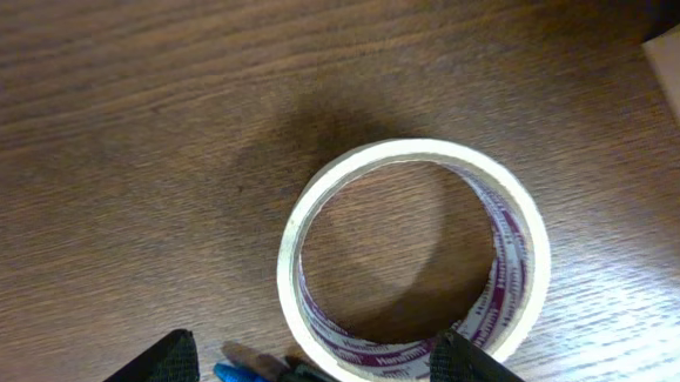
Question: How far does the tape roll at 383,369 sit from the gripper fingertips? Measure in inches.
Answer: around 2.2 inches

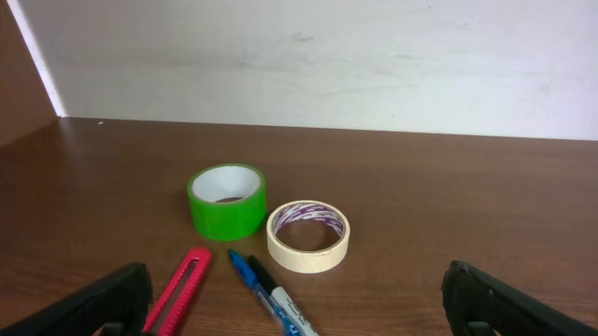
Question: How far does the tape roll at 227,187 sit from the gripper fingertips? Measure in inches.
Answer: around 12.2 inches

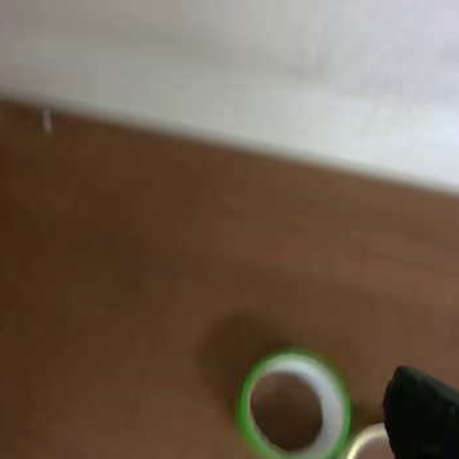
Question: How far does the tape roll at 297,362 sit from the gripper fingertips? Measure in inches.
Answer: around 12.2 inches

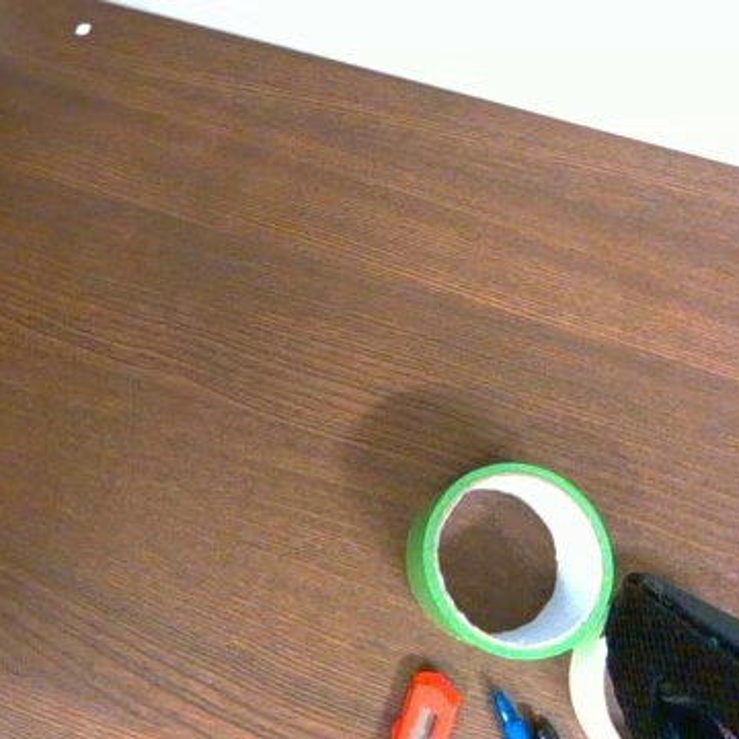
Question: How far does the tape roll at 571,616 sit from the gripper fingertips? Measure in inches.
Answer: around 10.8 inches

